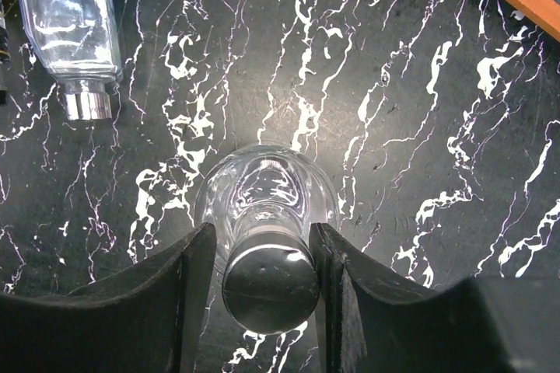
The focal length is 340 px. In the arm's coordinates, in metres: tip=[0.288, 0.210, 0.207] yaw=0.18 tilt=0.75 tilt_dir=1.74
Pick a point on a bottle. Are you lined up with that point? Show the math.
Bottle: pixel (70, 29)
Spot straight below the gripper: (268, 183)
Error right in the picture ~ -0.143 m
Error up in the picture ~ 0.123 m
Picture right, in the arm's axes = (cos(yaw), sin(yaw)) = (cos(0.18), sin(0.18)) = (0.984, 0.179)
Picture up, in the arm's axes = (-sin(yaw), cos(yaw)) = (-0.179, 0.984)
Move = error right * picture right + error up * picture up = -0.143 * (0.984, 0.179) + 0.123 * (-0.179, 0.984) = (-0.163, 0.095) m
Goal = tip + move = (0.288, 0.210) + (-0.163, 0.095) = (0.125, 0.305) m
Distance to move = sqrt((-0.163)**2 + 0.095**2) = 0.189 m
Lined up (within 0.02 m)? 0.189 >= 0.02, so no
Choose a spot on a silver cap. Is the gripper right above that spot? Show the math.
Silver cap: pixel (89, 104)
Spot straight below the gripper: (268, 183)
Error right in the picture ~ -0.143 m
Error up in the picture ~ 0.071 m
Picture right, in the arm's axes = (cos(yaw), sin(yaw)) = (cos(0.18), sin(0.18)) = (0.984, 0.179)
Picture up, in the arm's axes = (-sin(yaw), cos(yaw)) = (-0.179, 0.984)
Move = error right * picture right + error up * picture up = -0.143 * (0.984, 0.179) + 0.071 * (-0.179, 0.984) = (-0.153, 0.044) m
Goal = tip + move = (0.288, 0.210) + (-0.153, 0.044) = (0.135, 0.254) m
Distance to move = sqrt((-0.153)**2 + 0.044**2) = 0.159 m
Lined up (within 0.02 m)? 0.159 >= 0.02, so no
